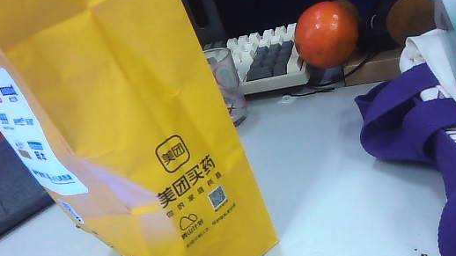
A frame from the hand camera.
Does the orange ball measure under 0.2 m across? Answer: yes
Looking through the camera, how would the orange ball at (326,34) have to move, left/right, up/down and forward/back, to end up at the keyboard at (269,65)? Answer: 0.061 m to the left; 0.020 m down; 0.077 m forward
